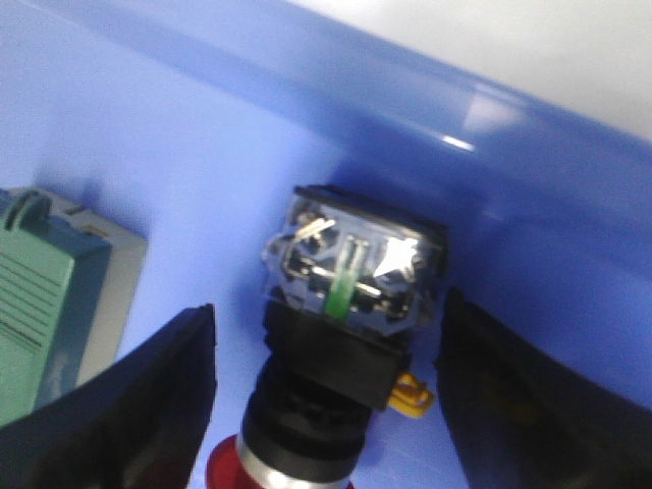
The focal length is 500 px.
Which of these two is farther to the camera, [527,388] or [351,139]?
[351,139]

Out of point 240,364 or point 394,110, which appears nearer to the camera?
point 394,110

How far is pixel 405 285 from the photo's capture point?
0.339ft

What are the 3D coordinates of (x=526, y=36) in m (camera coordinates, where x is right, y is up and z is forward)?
(0.047, 0.044, 0.119)

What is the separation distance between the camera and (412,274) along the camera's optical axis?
0.103 metres

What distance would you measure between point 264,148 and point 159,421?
0.073 metres

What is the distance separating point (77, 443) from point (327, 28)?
8.1cm

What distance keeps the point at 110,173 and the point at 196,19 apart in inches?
2.43

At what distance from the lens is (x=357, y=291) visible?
10.5cm

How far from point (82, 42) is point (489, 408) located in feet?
0.468

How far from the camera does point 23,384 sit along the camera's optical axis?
0.421ft

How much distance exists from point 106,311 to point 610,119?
0.139m

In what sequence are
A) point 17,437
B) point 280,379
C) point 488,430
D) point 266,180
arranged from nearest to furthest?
point 17,437
point 488,430
point 280,379
point 266,180

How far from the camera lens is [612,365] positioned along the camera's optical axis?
0.387ft

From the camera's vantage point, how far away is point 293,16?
101 millimetres

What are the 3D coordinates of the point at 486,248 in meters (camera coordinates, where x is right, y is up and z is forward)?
(0.039, -0.006, 0.122)

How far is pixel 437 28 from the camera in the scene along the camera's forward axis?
0.406ft

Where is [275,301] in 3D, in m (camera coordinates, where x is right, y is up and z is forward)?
(-0.011, -0.018, 0.111)

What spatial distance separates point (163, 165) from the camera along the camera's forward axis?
0.143m

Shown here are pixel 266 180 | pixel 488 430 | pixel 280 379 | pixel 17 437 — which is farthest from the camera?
pixel 266 180

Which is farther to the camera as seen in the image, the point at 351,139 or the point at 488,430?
the point at 351,139

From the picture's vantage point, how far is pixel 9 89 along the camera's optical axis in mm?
156

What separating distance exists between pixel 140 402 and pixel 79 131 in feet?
0.330
